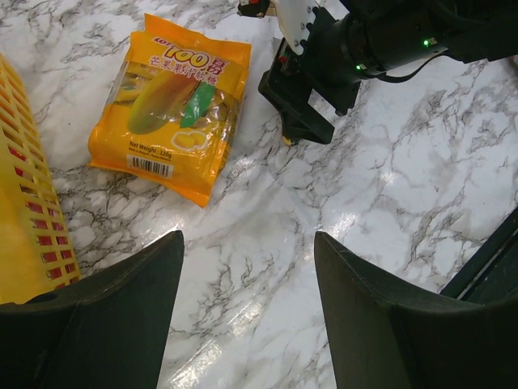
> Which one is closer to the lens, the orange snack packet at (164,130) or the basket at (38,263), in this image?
The basket.
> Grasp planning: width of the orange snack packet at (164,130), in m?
Approximately 0.132 meters.
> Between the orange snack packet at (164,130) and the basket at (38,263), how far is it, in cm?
Approximately 15.9 centimeters.
